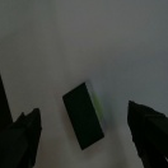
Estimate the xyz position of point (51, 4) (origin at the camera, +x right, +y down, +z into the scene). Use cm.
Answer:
(-3.1, -5.8, 19.3)

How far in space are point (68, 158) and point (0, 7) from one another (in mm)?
133

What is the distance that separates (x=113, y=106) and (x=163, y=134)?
0.297 feet

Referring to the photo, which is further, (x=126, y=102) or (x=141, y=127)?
(x=126, y=102)

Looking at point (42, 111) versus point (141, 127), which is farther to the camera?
point (42, 111)

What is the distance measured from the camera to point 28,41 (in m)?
0.196

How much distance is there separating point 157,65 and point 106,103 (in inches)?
2.08

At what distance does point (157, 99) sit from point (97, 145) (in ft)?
0.211

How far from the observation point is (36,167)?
201 millimetres

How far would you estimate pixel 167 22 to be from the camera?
0.594 feet

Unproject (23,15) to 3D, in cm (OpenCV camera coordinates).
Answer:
(-6.0, -5.1, 19.6)

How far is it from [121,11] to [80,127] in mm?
87

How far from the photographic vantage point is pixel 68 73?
19.3 centimetres

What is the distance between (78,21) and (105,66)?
41 mm

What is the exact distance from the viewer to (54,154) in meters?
0.198

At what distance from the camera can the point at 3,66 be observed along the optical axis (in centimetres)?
20.1

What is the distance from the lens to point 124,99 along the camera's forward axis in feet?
0.616

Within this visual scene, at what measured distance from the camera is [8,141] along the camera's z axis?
9.5 cm

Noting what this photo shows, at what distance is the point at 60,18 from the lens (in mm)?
192

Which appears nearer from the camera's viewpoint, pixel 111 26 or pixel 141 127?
pixel 141 127

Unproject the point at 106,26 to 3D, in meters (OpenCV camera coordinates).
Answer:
(0.021, -0.040, 0.187)
